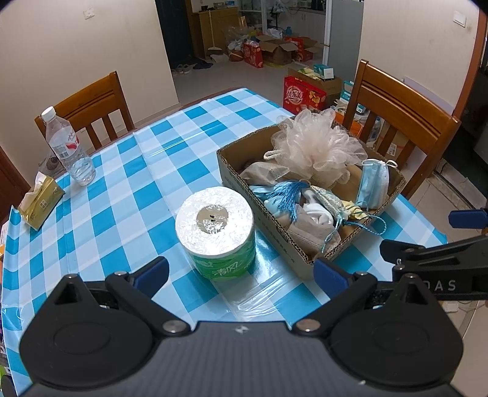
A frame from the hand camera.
1. Would you advise leaving a smaller empty area for the box at column 277, row 51 than for the toilet roll on a desk?
no
2. With the least rotation, the arm should get the blue face mask off the edge of the image. Should the camera yaw left or right?
left
3. When resizing the outline of the box at column 277, row 51 to match the toilet roll, would a scale factor above 1 be an error?
yes
4. Sweeping your gaze from the left side of the picture, which of the toilet roll or the blue face mask would you notice earlier?
the toilet roll
